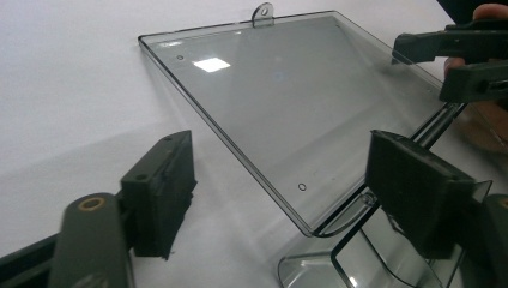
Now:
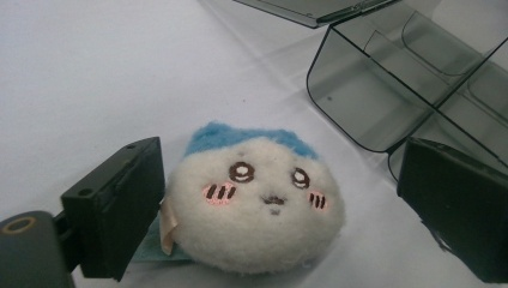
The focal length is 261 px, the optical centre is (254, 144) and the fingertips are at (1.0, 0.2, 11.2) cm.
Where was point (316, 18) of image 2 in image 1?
[314, 230]
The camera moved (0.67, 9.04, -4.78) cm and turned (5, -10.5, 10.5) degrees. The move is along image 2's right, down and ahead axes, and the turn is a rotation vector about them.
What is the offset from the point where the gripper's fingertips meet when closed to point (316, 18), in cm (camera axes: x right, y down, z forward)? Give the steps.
Match in image 1: (314, 230)
Lens distortion: small
With the camera's turn undone = (314, 230) rotated by (-5, 10.5, -10.5) degrees = (389, 245)
Parallax in y = 245 - 18 = 227 px
Pixels from centre = 245 - 144 = 101 px
Depth = (focal length * move down - pixels from centre * move ahead) / parallax = (261 * 9.04 - 101 * (-4.78)) / 227 = (2359.44 - (-482.78)) / 227 = 2842.22 / 227 = 12.5 cm
Right of the camera = (x - centre x) * depth / focal length = (316 - 254) * 12.5 / 261 = 3.0 cm
Down from the camera = (y - centre y) * depth / focal length = (18 - 144) * 12.5 / 261 = -6.0 cm
Offset = (right, down, depth) - fingertips = (3.0, -6.0, 12.5) - (1.0, 0.2, 11.2) = (2.0, -6.2, 1.3) cm
Between the fingers? no
